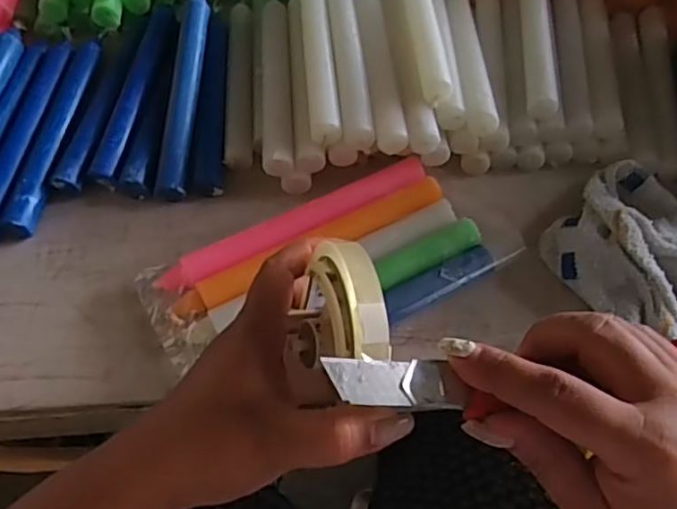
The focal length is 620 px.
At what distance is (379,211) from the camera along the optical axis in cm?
44.3

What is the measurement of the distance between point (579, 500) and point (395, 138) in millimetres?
279

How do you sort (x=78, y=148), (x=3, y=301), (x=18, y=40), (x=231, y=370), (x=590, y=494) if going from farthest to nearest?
(x=18, y=40) → (x=78, y=148) → (x=3, y=301) → (x=231, y=370) → (x=590, y=494)

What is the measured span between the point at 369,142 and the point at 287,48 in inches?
5.31

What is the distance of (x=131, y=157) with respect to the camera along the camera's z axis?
18.71 inches

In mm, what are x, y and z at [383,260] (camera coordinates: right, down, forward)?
(31, 4, 423)

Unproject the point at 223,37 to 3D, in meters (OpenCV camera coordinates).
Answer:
(-0.102, -0.193, 0.556)

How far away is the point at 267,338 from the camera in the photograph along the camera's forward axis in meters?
0.27

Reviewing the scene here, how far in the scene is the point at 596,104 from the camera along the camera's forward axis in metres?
0.48

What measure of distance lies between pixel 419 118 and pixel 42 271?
289 mm

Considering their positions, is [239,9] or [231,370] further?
[239,9]

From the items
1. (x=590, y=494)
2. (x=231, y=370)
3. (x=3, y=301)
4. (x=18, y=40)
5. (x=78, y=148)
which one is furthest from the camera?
(x=18, y=40)

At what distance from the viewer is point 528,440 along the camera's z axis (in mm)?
237

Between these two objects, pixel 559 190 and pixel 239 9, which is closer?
pixel 559 190

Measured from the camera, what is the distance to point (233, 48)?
1.790 feet

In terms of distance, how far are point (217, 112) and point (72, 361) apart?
0.722 ft

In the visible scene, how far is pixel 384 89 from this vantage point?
0.46m

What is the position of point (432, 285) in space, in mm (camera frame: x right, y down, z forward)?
(64, 21, 412)

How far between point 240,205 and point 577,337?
0.30m

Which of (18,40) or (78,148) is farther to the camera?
(18,40)

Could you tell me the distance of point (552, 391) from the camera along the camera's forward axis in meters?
0.22

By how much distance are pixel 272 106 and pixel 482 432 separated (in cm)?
32.8

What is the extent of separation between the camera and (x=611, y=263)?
404 millimetres
